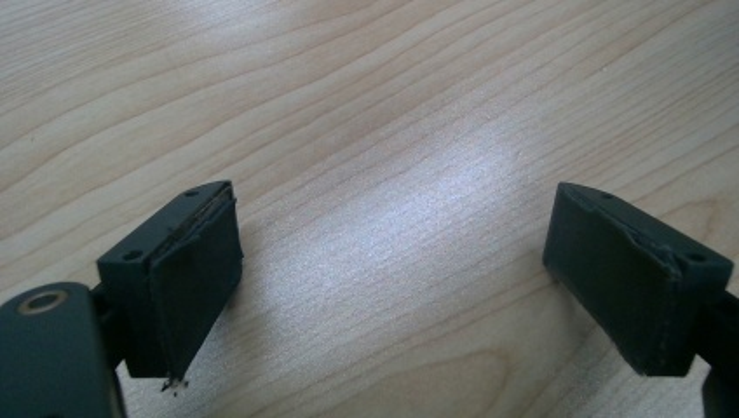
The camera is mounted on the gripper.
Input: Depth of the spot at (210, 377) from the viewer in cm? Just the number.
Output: 9.1
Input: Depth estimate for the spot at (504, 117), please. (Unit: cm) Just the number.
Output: 12.4
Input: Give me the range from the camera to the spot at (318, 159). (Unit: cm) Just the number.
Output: 11.6
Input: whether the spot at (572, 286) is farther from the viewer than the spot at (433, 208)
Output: no
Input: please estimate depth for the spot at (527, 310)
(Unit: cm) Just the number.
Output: 9.9
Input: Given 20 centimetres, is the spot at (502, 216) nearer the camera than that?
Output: yes
